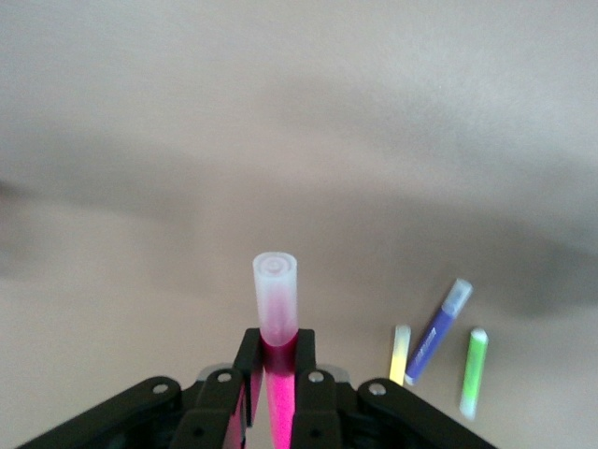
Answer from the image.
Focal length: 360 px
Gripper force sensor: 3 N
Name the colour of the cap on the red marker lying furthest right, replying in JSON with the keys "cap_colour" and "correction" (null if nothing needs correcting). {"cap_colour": "white", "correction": "The marker furthest right is green, not red."}
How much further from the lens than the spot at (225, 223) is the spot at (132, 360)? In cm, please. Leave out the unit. 5.7
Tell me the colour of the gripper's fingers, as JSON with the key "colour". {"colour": "black"}
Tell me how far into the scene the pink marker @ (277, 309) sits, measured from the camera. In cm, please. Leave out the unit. 13.3
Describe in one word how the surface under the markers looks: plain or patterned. Plain
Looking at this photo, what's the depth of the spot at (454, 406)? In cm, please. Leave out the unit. 44.0
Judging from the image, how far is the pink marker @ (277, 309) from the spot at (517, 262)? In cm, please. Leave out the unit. 30.8
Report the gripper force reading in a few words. 3 N
